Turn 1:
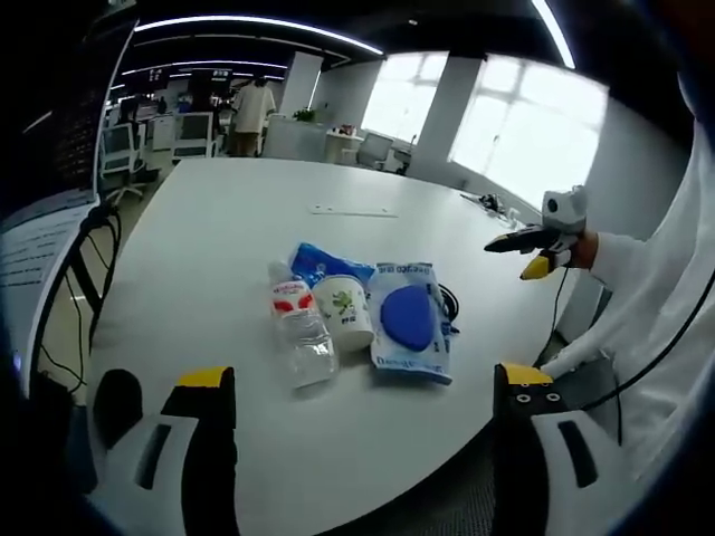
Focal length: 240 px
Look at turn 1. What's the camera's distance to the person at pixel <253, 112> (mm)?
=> ~2015 millimetres
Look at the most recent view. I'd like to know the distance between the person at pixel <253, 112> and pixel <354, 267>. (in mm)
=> ~2672 millimetres
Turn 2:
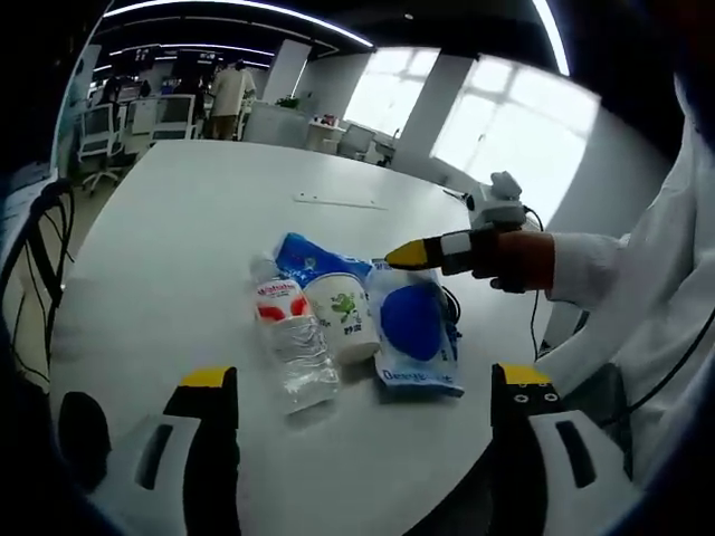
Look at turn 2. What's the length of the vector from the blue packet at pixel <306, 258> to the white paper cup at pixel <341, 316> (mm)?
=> ~136 millimetres
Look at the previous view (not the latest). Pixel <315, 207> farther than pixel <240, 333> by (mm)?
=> ~369 millimetres
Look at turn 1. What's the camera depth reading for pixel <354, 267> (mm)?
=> ~388 millimetres
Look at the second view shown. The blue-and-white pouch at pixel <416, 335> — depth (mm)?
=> ~276 millimetres
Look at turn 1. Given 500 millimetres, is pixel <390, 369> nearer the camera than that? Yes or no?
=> Yes
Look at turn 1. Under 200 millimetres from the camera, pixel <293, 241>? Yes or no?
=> No
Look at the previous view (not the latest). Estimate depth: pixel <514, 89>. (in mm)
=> ~1773 millimetres
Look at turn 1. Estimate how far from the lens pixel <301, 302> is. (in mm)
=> ~256 millimetres
